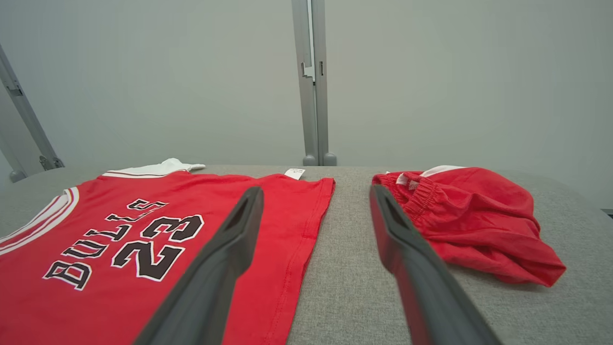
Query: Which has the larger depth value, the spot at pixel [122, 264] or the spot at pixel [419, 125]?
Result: The spot at pixel [419, 125]
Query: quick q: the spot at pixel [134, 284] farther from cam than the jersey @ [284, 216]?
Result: No
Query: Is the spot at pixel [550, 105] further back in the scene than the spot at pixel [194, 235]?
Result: Yes
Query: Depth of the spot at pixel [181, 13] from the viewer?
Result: 0.587 meters
